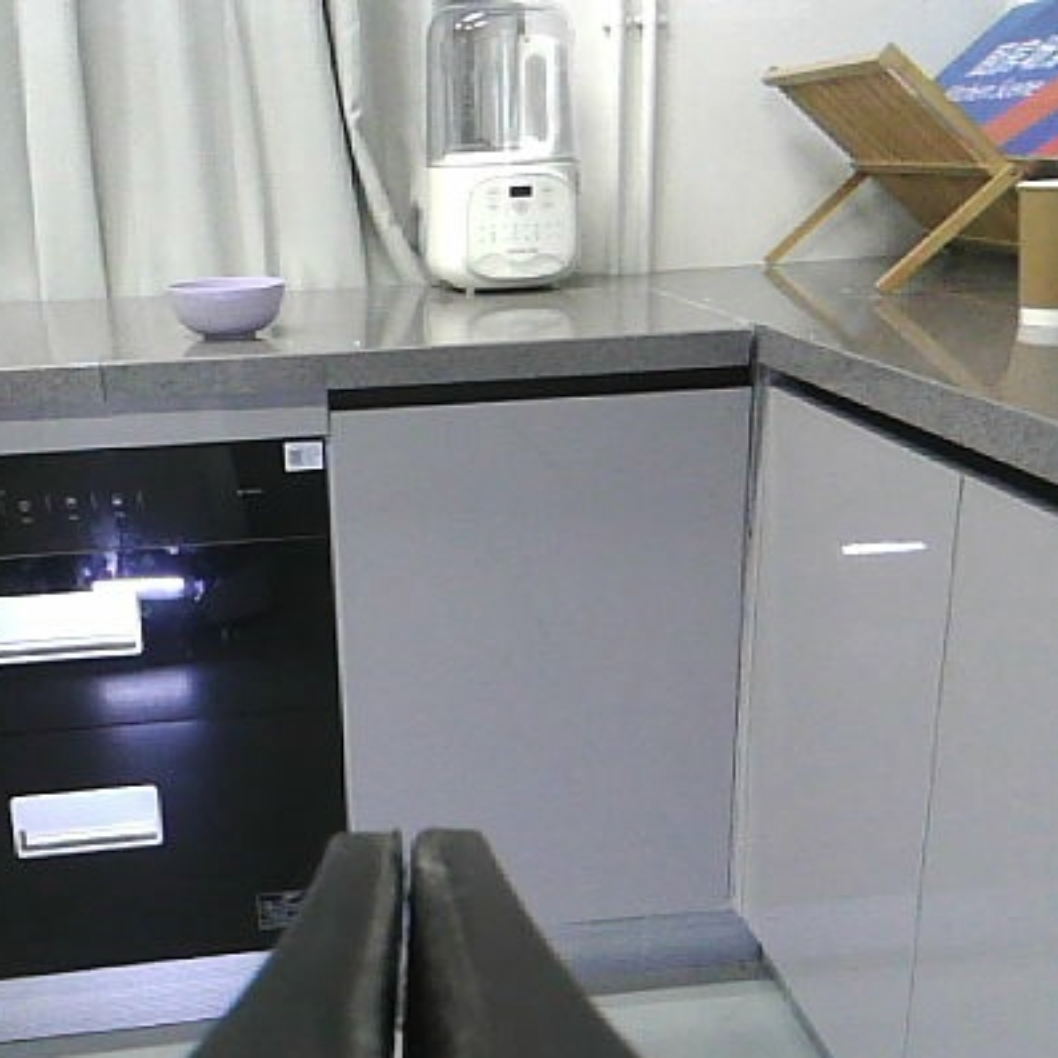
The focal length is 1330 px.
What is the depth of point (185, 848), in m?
1.547
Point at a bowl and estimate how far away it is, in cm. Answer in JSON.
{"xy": [217, 305], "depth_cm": 142.3}
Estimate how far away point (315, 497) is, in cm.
142.3
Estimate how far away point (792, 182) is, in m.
1.986
